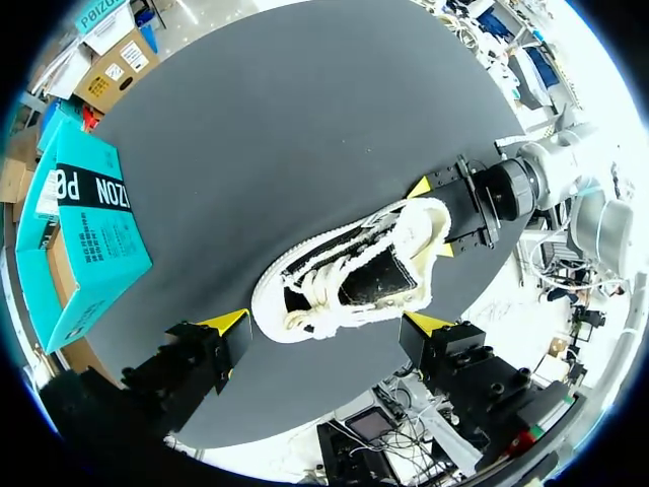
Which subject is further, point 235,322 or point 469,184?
point 469,184

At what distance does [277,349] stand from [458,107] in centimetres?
51.3

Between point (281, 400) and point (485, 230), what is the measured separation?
0.388m

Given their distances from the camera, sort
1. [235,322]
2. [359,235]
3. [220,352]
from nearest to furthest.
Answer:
[220,352]
[235,322]
[359,235]

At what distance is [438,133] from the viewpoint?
0.934 ft

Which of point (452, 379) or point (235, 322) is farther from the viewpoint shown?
point (235, 322)

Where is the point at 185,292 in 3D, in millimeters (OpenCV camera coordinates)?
(-190, 72, 237)

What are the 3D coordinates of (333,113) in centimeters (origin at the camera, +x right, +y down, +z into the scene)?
(0.9, -17.3, 25.9)

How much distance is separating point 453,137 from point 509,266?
169.0 centimetres

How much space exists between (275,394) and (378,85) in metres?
0.506

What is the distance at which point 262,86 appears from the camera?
0.242 metres

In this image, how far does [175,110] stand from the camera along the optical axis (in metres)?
0.222

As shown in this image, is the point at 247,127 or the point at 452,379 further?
the point at 247,127

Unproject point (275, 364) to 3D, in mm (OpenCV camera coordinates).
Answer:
(-72, 177, 259)

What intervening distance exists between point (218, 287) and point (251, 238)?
78 millimetres

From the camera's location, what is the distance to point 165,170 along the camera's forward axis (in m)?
0.226

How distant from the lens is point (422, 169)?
281 mm

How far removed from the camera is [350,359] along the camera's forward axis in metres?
0.275

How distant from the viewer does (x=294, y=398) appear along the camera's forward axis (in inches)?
10.42

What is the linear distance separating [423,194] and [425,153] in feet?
0.219

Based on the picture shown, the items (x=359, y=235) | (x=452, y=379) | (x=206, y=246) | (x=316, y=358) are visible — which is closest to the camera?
(x=452, y=379)

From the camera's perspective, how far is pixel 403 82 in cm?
27.4

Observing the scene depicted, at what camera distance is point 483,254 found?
1.006ft
